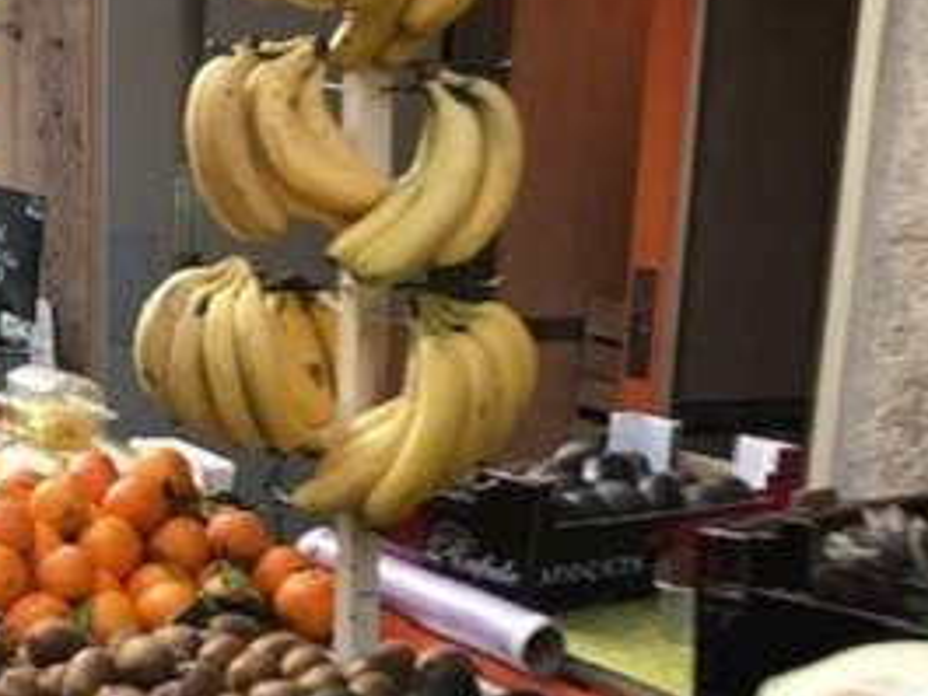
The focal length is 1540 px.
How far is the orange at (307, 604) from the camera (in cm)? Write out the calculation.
Edge pixels: (314, 566), (314, 642)
Actual span ≈ 10.9 cm
Span in the image = 642 - 566 = 76 px
Distance from the camera = focal length × actual span / span in the image = 1540 × 10.9 / 76 = 220.9 cm
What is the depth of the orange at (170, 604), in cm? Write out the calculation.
Edge pixels: (137, 613), (195, 589)
Actual span ≈ 9.2 cm
Span in the image = √((195 - 137)² + (613 - 589)²) = 63 px
Distance from the camera = focal length × actual span / span in the image = 1540 × 9.2 / 63 = 224.9 cm
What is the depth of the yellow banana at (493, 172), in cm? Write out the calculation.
Edge pixels: (476, 76), (469, 263)
Actual span ≈ 22.6 cm
Span in the image = √((476 - 469)² + (263 - 76)²) = 187 px
Distance from the camera = focal length × actual span / span in the image = 1540 × 22.6 / 187 = 186.1 cm
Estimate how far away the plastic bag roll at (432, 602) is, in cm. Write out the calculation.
Edge pixels: (297, 545), (565, 655)
Actual span ≈ 40.3 cm
Span in the image = √((565 - 297)² + (655 - 545)²) = 290 px
Distance from the camera = focal length × actual span / span in the image = 1540 × 40.3 / 290 = 214.0 cm
